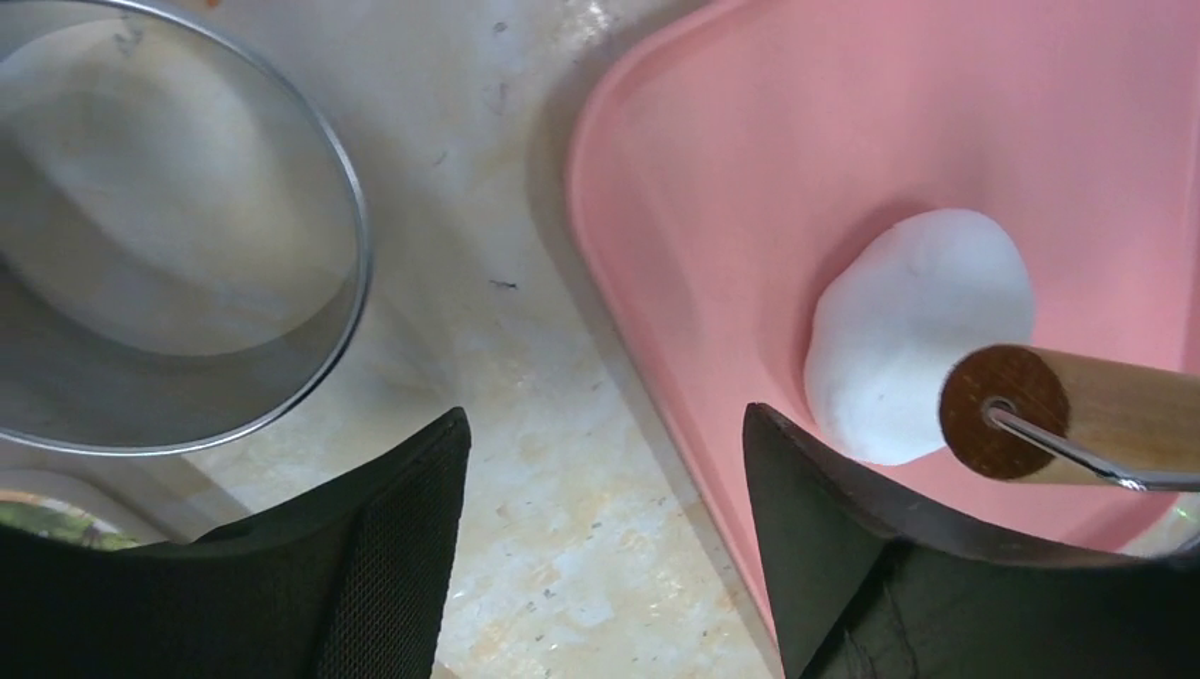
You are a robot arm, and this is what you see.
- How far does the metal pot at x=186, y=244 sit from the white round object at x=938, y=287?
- Approximately 181 millimeters
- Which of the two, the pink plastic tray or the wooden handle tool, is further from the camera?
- The pink plastic tray
